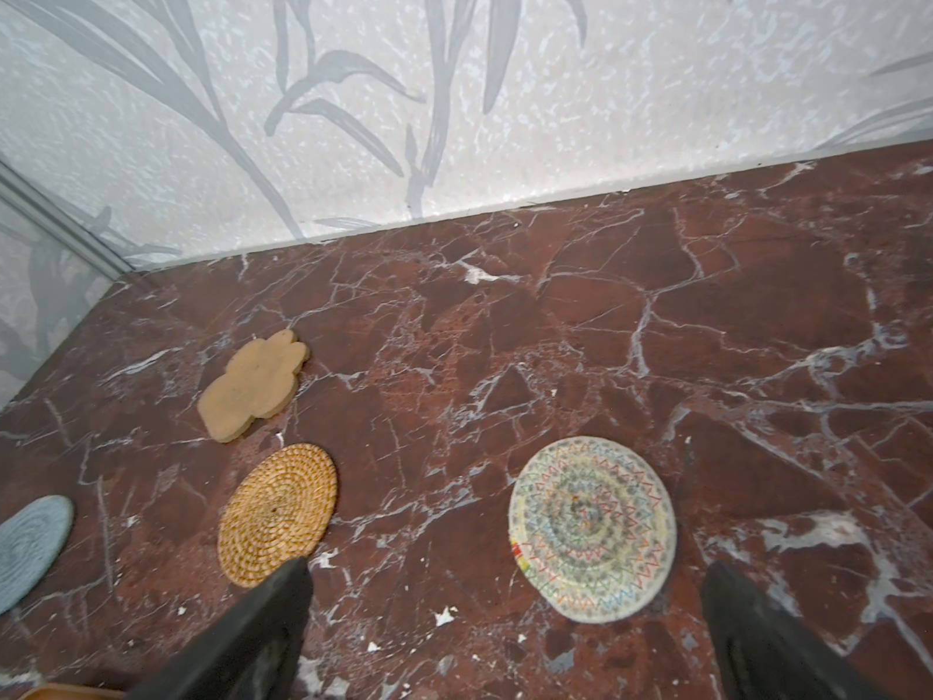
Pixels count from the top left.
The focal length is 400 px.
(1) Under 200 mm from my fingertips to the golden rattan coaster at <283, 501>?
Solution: No.
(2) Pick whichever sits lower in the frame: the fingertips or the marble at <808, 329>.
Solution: In the frame, the fingertips appear lower than the marble at <808, 329>.
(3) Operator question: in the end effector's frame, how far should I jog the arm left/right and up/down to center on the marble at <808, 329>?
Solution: It's 232 mm right and 30 mm down in the gripper's frame.
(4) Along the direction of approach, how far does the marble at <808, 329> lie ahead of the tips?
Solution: Close to 204 mm.
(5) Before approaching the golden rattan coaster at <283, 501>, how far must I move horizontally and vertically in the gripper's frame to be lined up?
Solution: Go 176 mm left and 164 mm down.
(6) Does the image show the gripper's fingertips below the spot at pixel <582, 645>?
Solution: No.
